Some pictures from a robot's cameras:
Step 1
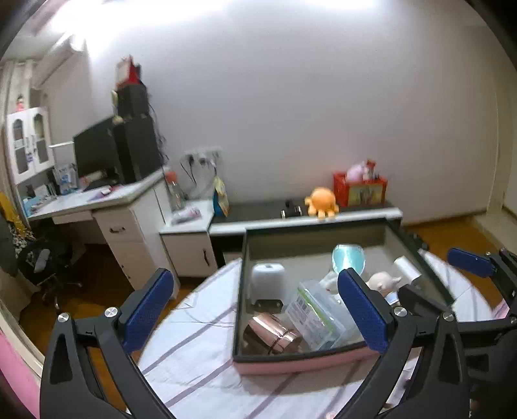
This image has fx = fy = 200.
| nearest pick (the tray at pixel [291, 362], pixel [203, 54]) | The tray at pixel [291, 362] |
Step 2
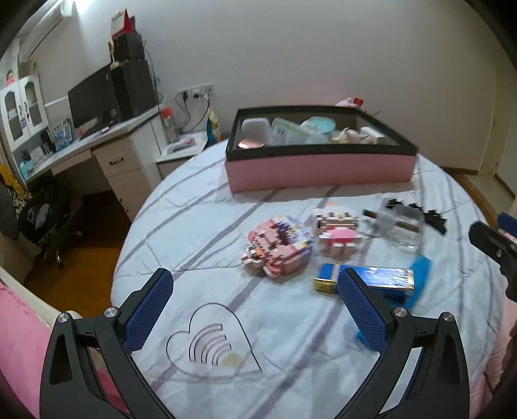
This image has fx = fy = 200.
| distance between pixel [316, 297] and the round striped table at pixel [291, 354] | 5 cm |
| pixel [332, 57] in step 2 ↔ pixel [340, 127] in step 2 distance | 107 cm |
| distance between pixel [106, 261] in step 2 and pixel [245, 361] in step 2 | 141 cm |
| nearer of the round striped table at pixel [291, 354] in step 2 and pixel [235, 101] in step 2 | The round striped table at pixel [291, 354] in step 2 |
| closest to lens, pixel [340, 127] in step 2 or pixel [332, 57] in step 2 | Pixel [340, 127] in step 2 |
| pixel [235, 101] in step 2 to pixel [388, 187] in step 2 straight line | 123 cm |
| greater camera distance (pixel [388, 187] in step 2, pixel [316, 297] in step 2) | Pixel [388, 187] in step 2 |
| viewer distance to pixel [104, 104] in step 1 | 102 cm |
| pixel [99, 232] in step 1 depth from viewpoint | 160 cm |
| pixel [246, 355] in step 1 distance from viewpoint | 15 cm |
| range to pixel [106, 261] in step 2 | 107 cm |
